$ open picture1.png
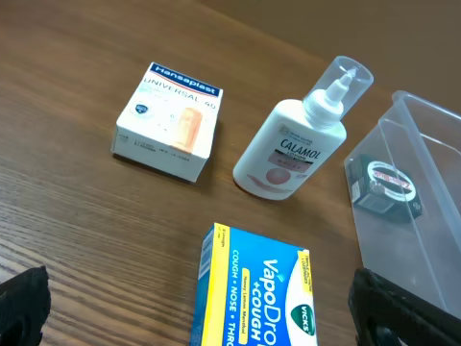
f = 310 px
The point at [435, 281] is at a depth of 227 mm.
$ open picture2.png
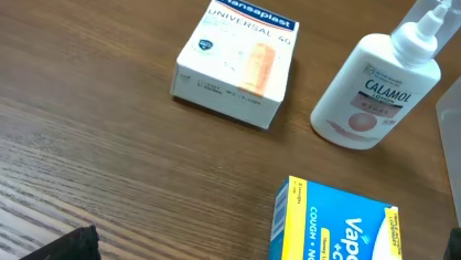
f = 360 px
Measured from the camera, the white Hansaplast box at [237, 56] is 269 mm away.
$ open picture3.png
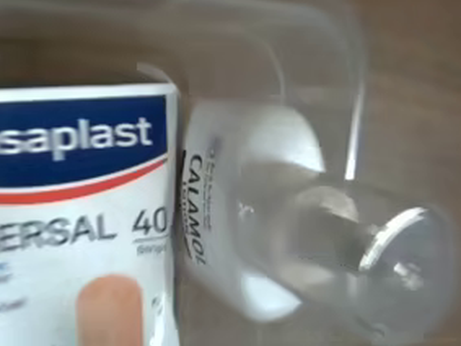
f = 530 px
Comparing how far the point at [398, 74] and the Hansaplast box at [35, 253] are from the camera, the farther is the point at [398, 74].
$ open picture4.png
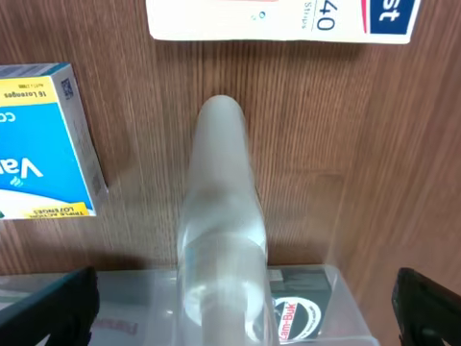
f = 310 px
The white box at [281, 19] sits 122 mm from the camera.
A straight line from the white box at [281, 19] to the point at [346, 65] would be 68 mm long.
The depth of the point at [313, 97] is 182 mm.
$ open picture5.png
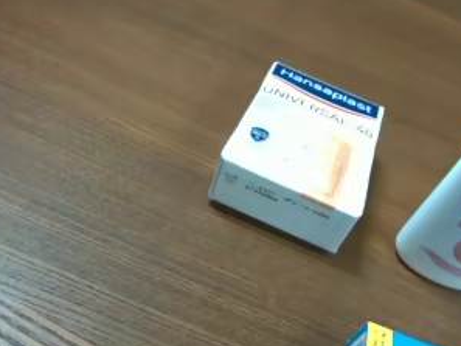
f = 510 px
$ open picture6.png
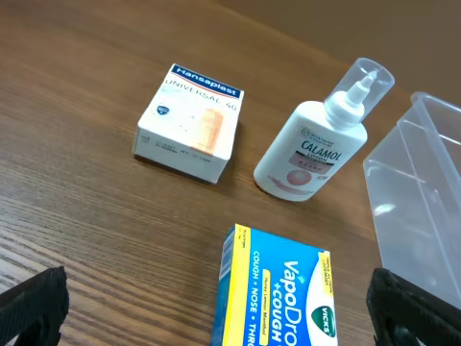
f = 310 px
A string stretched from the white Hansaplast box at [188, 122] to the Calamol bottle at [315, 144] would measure 106 mm.
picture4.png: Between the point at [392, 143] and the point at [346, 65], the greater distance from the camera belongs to the point at [392, 143].
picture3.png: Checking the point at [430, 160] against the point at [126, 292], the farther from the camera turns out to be the point at [430, 160].
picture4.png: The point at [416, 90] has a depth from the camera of 182 mm.
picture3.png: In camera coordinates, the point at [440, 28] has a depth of 289 mm.
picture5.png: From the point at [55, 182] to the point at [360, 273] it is 176 mm.
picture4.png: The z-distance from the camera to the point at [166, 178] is 206 mm.
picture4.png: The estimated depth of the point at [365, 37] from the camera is 127 mm.
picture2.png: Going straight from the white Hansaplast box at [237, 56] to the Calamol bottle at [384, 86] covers 108 mm.
